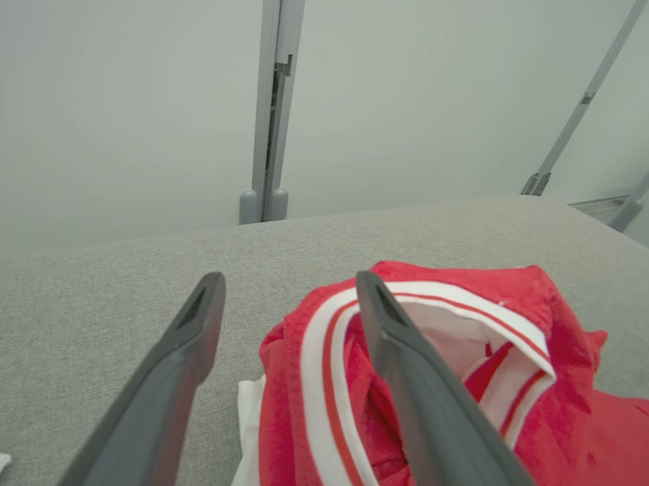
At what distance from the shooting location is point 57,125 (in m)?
0.469

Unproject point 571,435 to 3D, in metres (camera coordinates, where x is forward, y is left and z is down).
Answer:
(0.173, -0.130, 0.101)

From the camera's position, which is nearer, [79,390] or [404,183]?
[79,390]

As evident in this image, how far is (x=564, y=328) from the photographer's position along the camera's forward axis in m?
0.190

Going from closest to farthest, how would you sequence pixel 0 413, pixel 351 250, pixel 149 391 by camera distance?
pixel 149 391 → pixel 0 413 → pixel 351 250

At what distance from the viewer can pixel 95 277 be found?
271mm

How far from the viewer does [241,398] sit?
0.635 ft

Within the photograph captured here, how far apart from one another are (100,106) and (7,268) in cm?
32.2

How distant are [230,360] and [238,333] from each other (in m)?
0.024

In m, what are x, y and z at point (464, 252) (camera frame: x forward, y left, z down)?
(0.395, -0.161, 0.011)

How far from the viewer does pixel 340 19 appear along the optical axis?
579mm

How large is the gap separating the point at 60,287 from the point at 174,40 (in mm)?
412

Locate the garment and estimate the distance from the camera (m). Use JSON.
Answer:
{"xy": [541, 392], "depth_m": 0.162}

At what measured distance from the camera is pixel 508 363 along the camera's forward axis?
165mm

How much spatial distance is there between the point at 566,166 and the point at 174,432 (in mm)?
1492

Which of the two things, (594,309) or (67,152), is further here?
(67,152)

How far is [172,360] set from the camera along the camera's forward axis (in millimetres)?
67

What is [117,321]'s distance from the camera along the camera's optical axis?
0.232 m
